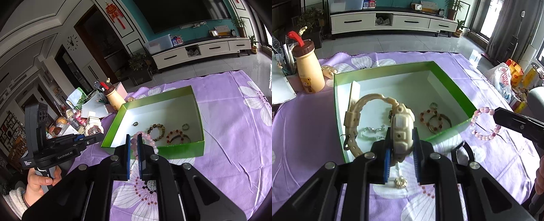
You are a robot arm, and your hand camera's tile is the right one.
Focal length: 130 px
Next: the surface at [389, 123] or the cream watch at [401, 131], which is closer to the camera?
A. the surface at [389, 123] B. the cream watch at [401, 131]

B

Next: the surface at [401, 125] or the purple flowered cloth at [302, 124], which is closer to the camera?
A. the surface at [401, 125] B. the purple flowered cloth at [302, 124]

A

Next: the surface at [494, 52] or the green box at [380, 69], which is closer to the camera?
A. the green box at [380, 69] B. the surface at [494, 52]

A

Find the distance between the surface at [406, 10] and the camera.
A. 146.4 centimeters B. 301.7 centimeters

A

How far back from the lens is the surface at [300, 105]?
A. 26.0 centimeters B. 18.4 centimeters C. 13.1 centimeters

A

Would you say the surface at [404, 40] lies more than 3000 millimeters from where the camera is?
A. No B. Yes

A

